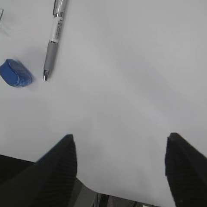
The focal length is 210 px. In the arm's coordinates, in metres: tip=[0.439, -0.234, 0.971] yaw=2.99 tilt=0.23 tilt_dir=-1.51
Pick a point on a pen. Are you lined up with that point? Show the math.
Pen: pixel (54, 39)
Going straight down, the gripper lands at: (123, 87)
Gap right in the picture ≈ -0.094 m
Gap up in the picture ≈ 0.067 m
Picture right, in the arm's axes = (cos(yaw), sin(yaw)) = (cos(2.99), sin(2.99)) = (-0.989, 0.151)
Picture up, in the arm's axes = (-sin(yaw), cos(yaw)) = (-0.151, -0.989)
Move = gap right × picture right + gap up × picture up = -0.094 × (-0.989, 0.151) + 0.067 × (-0.151, -0.989) = (0.083, -0.080) m
Target = tip + move = (0.439, -0.234) + (0.083, -0.080) = (0.522, -0.314) m
Length of the move = √(0.083² + (-0.080)²) = 0.115 m
Lined up (within 0.02 m)? 0.115 ≥ 0.02, so no
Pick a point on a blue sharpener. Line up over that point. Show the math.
Blue sharpener: pixel (14, 73)
Going straight down, the gripper lands at: (123, 87)
Gap right in the picture ≈ -0.137 m
Gap up in the picture ≈ 0.023 m
Picture right, in the arm's axes = (cos(yaw), sin(yaw)) = (cos(2.99), sin(2.99)) = (-0.989, 0.151)
Picture up, in the arm's axes = (-sin(yaw), cos(yaw)) = (-0.151, -0.989)
Move = gap right × picture right + gap up × picture up = -0.137 × (-0.989, 0.151) + 0.023 × (-0.151, -0.989) = (0.132, -0.043) m
Target = tip + move = (0.439, -0.234) + (0.132, -0.043) = (0.571, -0.277) m
Length of the move = √(0.132² + (-0.043)²) = 0.139 m
Lined up before moving (within 0.02 m)? 0.139 ≥ 0.02, so no
